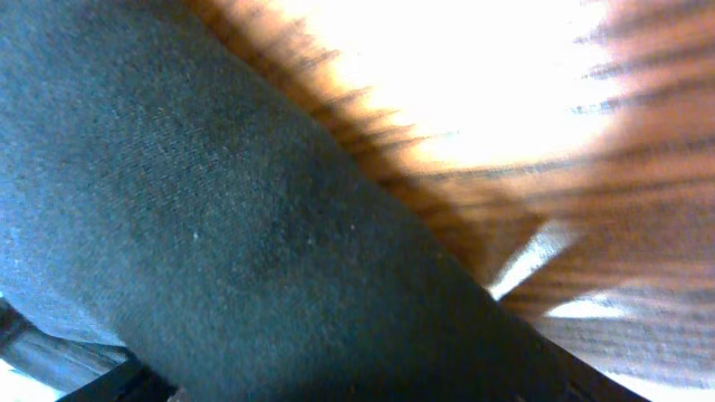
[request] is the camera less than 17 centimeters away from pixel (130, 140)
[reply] Yes.
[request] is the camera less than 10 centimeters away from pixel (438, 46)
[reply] Yes.
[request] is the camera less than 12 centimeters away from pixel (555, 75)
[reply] Yes.
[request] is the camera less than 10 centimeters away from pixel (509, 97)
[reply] Yes.
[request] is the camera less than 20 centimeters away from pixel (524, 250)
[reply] Yes.
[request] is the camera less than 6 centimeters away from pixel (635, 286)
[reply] No.
